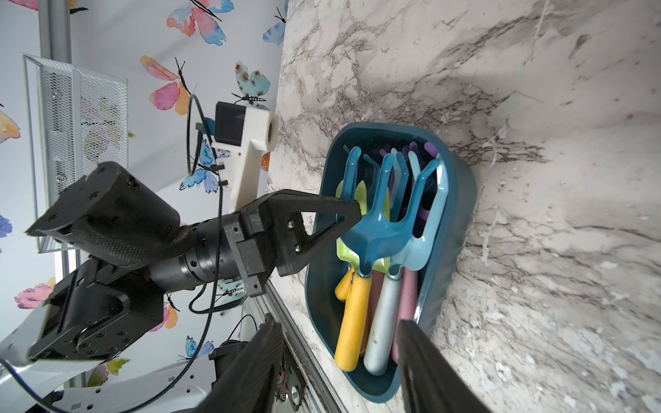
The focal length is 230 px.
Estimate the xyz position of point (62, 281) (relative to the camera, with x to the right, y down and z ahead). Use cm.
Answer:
(-20.7, 5.5, 17.7)

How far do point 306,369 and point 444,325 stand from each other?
32.8cm

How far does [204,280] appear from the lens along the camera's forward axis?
19.2 centimetres

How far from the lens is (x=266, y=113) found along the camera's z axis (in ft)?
0.57

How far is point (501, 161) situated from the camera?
190 millimetres

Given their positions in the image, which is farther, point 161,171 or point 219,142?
point 161,171

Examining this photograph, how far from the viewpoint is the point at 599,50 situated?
14.8 cm

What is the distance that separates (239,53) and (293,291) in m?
0.55

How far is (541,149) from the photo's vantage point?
170 mm

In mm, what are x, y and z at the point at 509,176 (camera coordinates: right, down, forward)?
(143, -22, 186)

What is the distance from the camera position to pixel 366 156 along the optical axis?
0.774 feet

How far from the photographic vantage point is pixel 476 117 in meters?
0.21

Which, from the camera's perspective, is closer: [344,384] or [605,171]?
[605,171]

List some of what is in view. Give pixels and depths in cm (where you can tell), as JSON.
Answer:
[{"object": "light-blue rake", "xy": [426, 237], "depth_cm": 20.1}, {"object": "desk", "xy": [536, 250], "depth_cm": 17.2}, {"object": "teal rake", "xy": [371, 232], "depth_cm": 20.4}, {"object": "storage box", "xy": [453, 221]}]

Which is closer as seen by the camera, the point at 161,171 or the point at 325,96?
the point at 325,96

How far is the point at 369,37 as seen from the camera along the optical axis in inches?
12.40

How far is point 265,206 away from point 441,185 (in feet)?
0.47

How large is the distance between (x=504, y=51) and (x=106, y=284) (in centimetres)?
35.0
